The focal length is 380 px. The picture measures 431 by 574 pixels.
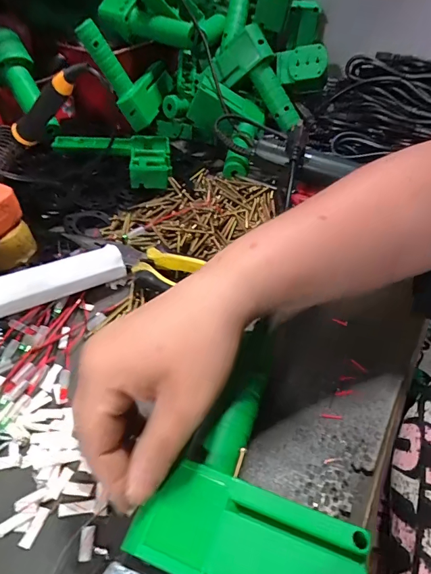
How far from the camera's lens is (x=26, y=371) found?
0.298 meters

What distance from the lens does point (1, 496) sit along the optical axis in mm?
238

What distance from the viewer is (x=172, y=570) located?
17.5 cm

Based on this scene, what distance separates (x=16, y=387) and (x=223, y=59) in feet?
1.761

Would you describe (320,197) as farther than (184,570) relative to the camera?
Yes

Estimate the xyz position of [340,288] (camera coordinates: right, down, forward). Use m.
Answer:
(0.085, 0.001, 0.256)

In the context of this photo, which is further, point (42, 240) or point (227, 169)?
point (227, 169)

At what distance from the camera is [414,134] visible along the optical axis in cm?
54.9

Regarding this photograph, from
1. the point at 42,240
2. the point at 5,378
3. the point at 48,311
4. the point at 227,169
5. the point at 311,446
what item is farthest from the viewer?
the point at 227,169

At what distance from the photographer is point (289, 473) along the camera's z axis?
9.88 inches

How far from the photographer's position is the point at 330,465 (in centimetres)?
25.6

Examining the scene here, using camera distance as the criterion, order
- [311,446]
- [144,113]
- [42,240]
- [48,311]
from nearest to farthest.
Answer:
[311,446]
[48,311]
[42,240]
[144,113]

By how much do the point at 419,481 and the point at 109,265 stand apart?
0.288 meters

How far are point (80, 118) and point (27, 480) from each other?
22.94 inches

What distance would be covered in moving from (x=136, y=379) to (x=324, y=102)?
0.606m

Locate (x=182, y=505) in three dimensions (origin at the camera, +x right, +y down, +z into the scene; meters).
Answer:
(-0.017, 0.112, 0.192)

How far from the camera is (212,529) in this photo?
0.186 metres

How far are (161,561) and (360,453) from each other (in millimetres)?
153

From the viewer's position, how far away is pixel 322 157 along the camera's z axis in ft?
1.575

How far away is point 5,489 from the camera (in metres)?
0.241

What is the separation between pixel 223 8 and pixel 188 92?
0.166m

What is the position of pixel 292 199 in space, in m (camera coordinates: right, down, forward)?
(0.097, -0.111, 0.477)
